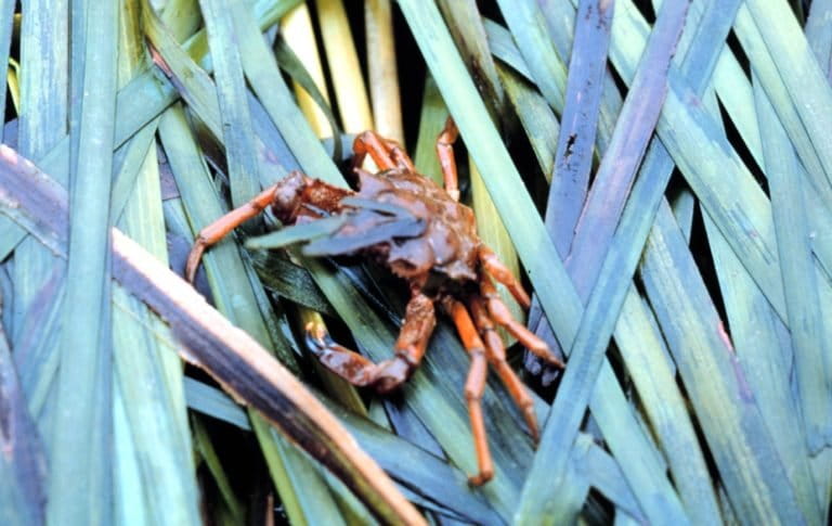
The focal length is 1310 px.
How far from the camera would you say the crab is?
It's 23.7 cm away.
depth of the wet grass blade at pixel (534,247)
It's 24.7 cm away.
